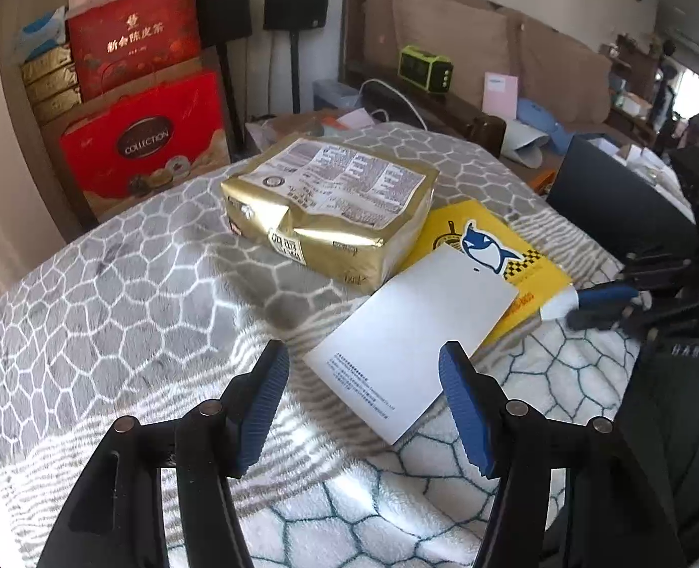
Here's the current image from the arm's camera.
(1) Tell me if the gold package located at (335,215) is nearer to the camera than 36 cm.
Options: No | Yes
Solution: Yes
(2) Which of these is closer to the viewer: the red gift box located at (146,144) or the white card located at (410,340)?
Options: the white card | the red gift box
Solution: the white card
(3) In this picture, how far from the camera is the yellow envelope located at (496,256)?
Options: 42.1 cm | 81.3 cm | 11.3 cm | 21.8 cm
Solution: 21.8 cm
